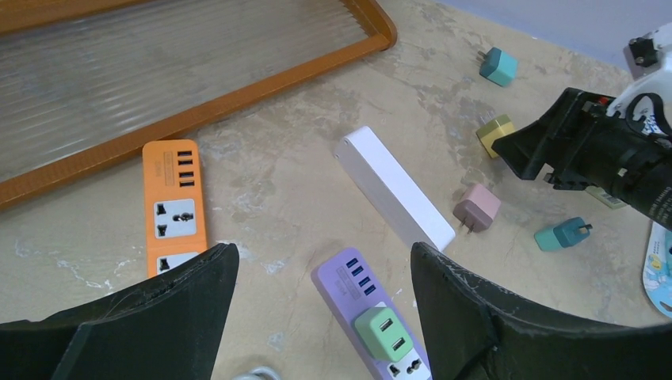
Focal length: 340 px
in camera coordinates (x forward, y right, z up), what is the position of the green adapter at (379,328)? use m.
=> (0.275, 0.031, -0.109)
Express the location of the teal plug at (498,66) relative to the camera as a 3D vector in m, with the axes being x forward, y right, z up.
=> (0.495, 0.230, 0.185)
